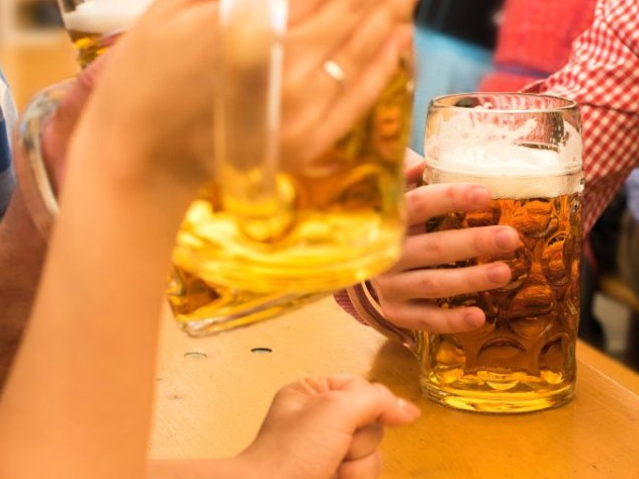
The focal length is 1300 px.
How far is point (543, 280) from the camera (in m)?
1.119
